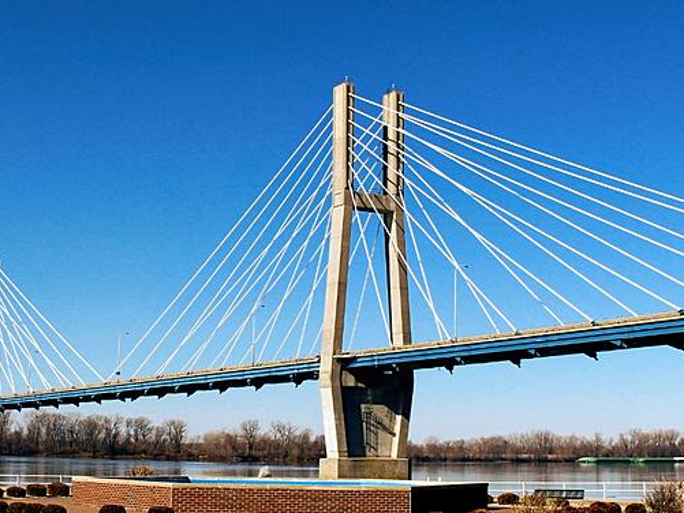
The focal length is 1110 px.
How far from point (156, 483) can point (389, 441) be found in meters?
22.3

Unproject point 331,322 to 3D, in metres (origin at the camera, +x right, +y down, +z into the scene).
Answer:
(-0.52, 3.14, 52.84)

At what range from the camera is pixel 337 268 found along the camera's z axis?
171 ft

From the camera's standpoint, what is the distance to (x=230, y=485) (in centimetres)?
3316

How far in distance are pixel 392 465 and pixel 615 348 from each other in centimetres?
1246

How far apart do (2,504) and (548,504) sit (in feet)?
48.3

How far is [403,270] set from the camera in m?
54.6

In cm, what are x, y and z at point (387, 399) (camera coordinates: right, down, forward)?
(220, 698, 5481)

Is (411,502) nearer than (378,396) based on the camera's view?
Yes

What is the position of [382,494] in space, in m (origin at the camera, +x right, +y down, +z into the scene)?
(1.20, 6.99, 32.96)

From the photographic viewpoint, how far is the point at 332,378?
5294cm

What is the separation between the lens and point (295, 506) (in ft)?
108

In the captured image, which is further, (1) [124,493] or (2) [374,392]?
(2) [374,392]

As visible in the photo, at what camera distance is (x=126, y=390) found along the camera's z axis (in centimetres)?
7610

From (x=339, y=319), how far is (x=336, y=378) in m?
2.81

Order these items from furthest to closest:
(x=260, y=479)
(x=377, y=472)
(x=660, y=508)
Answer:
(x=377, y=472) > (x=260, y=479) > (x=660, y=508)

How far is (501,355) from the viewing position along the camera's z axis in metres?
51.4

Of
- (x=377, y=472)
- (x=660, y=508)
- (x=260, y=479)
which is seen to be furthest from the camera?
(x=377, y=472)

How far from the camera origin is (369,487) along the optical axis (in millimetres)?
33518

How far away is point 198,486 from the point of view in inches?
1263

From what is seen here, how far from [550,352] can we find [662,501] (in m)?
17.3

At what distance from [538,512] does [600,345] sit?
2041 centimetres

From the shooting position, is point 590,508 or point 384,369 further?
point 384,369
